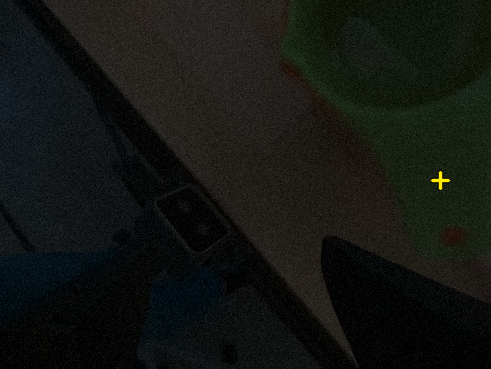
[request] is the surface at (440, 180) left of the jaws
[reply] No.
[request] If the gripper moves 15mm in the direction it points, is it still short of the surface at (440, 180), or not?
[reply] Yes.
